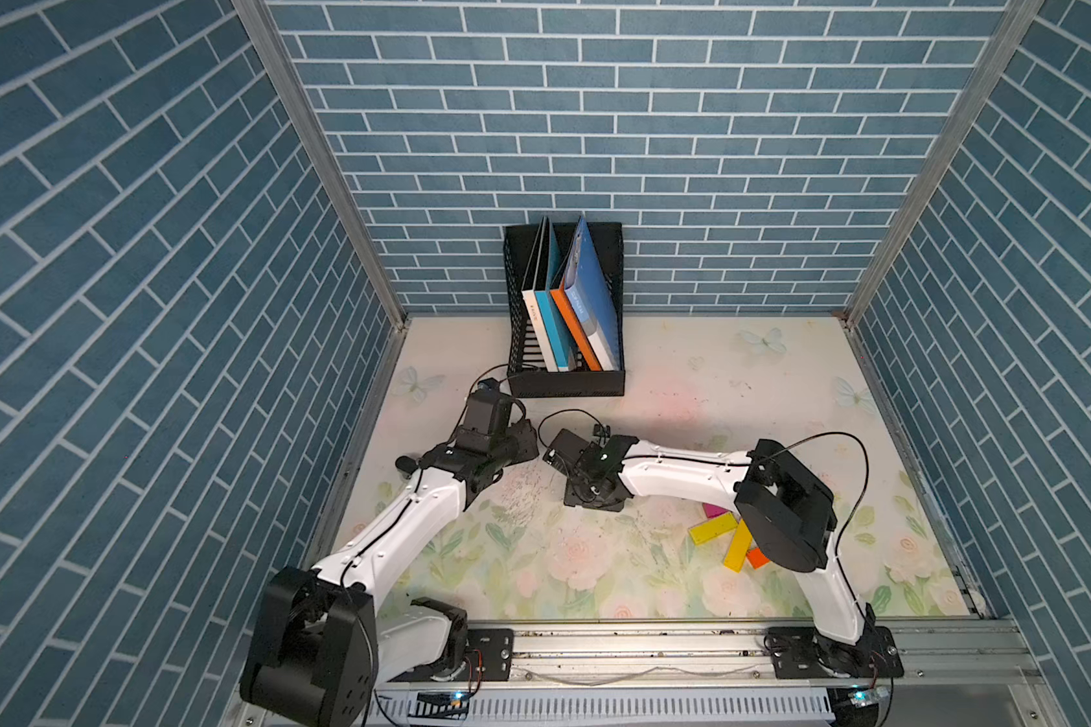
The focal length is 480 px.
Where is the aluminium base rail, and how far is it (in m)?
(683, 652), 0.769 m
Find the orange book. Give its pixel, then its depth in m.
(593, 365), 1.013 m
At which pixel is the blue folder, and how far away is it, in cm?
(587, 296), 90.3 cm
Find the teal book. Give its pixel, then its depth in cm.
(554, 317), 89.8 cm
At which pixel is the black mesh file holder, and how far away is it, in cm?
(526, 372), 112.4 cm
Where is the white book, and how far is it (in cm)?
(532, 302), 86.2 cm
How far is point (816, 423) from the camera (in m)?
1.040
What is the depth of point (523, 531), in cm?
88.4
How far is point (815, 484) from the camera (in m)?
0.554
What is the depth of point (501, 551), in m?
0.863
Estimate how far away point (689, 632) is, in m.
0.790
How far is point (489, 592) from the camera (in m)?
0.817
